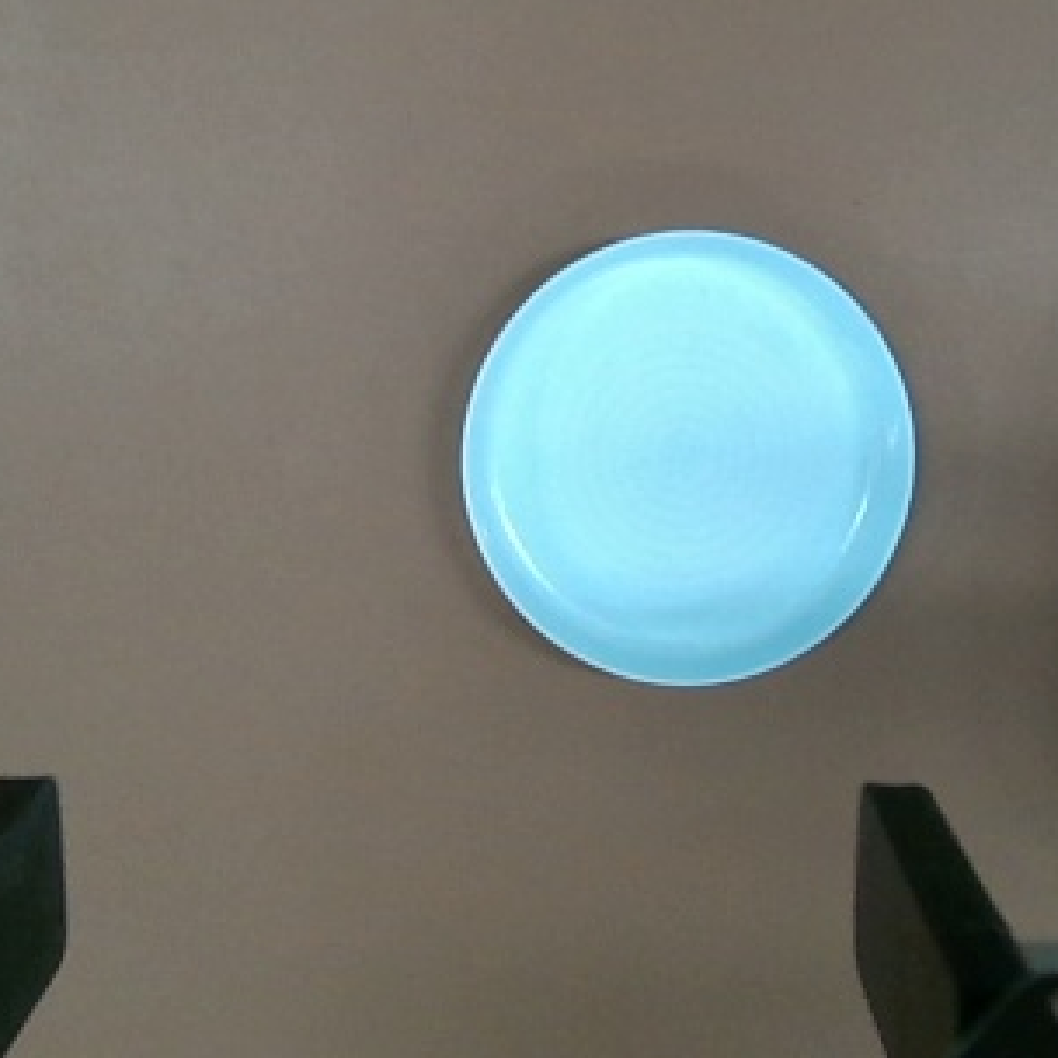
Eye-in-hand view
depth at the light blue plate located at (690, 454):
565mm.
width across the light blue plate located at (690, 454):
185mm.
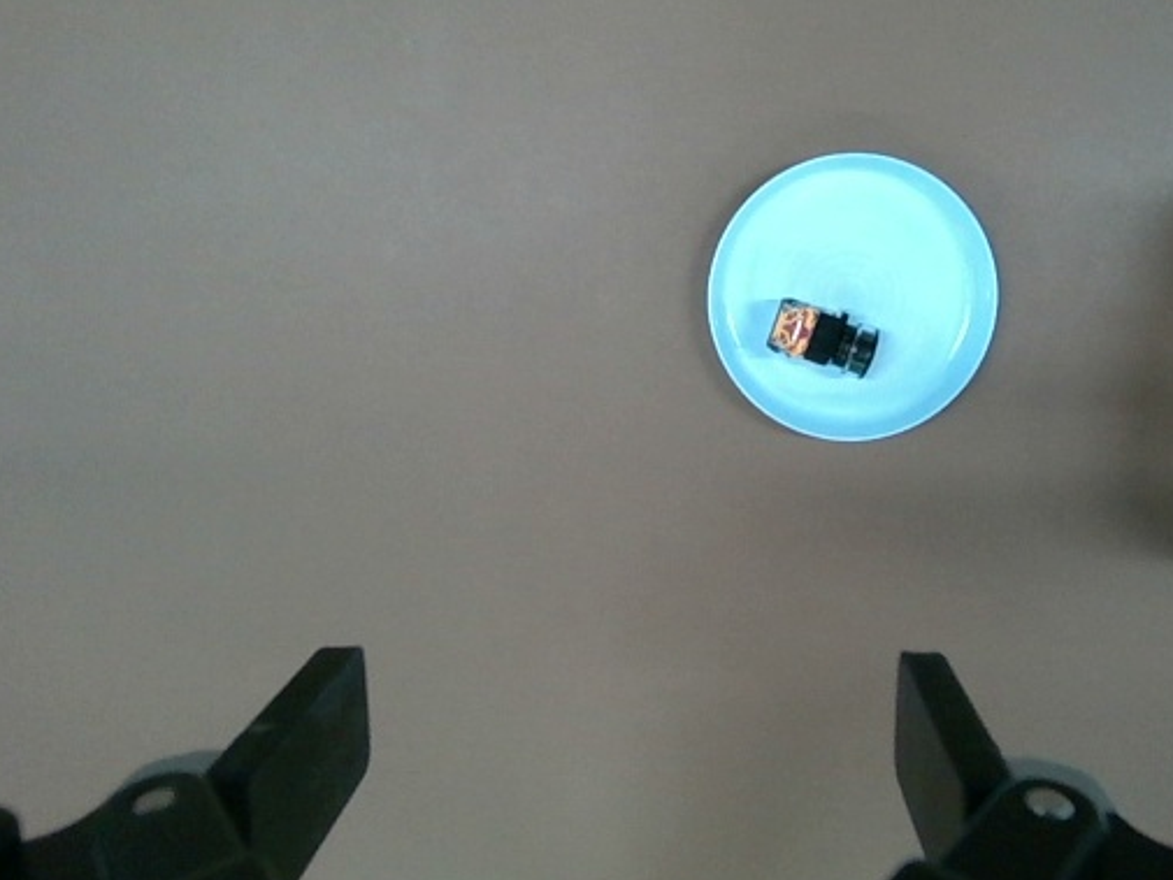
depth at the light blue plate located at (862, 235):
591mm.
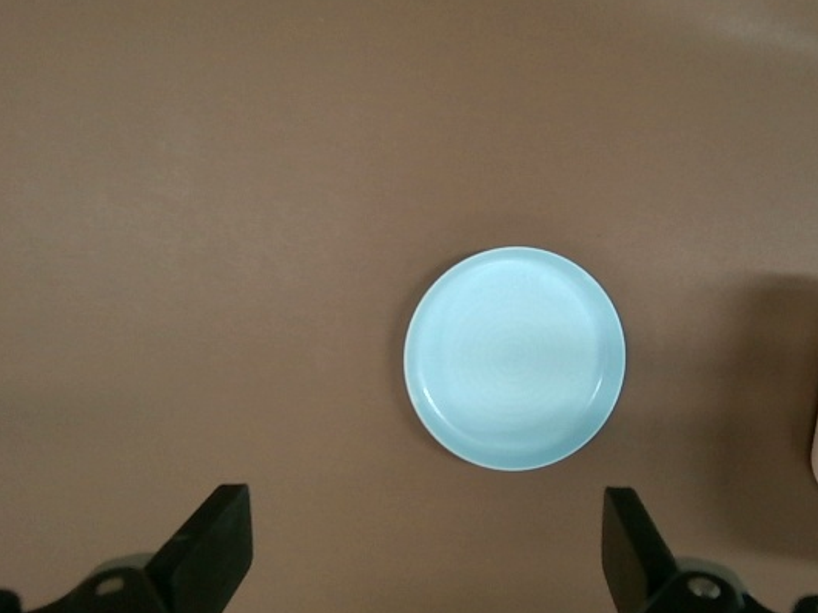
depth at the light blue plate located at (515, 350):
509mm.
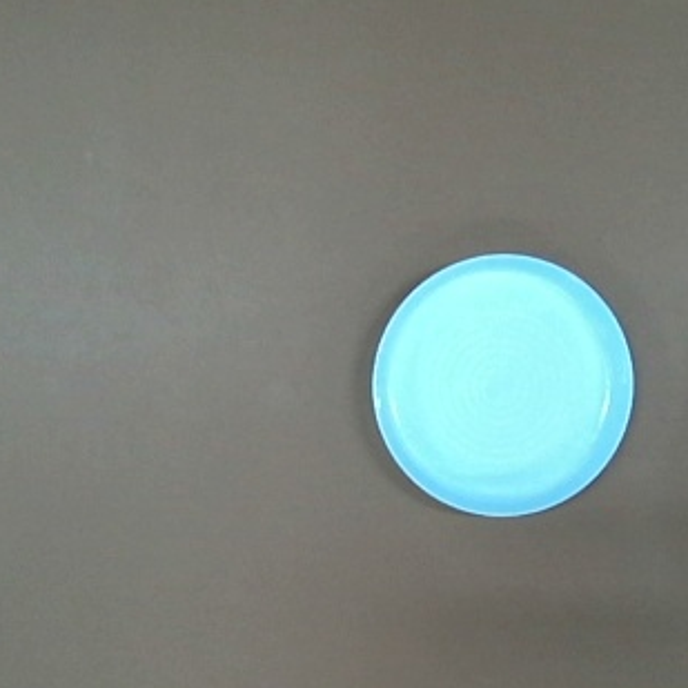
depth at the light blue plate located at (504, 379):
627mm.
